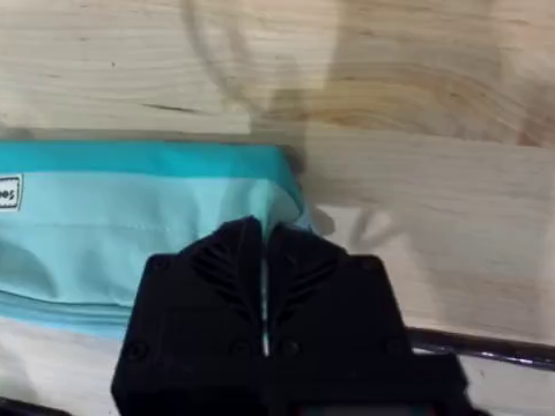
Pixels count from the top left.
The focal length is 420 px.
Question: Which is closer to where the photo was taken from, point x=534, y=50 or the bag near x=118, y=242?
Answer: point x=534, y=50

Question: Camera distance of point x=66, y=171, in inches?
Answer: 9.1 in

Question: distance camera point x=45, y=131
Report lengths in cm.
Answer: 25.9 cm

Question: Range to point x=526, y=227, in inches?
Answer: 9.6 in

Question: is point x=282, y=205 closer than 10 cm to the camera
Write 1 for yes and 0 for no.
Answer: 0

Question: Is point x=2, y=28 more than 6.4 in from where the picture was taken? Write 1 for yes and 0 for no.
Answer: 1

